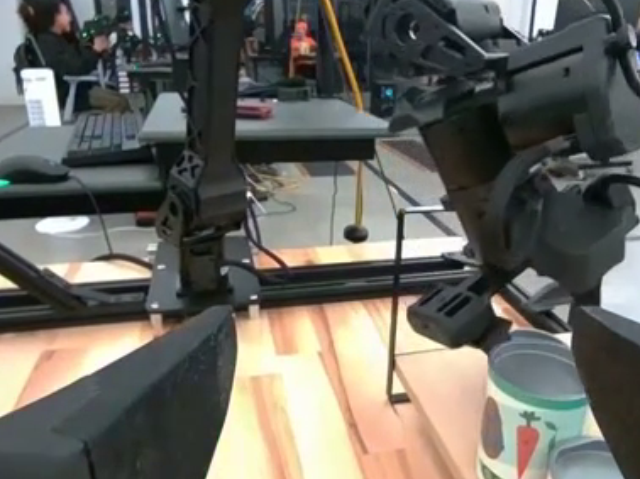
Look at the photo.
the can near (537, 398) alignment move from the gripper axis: Right by 8.7cm, then down by 13.9cm.
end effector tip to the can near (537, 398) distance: 22.7cm.
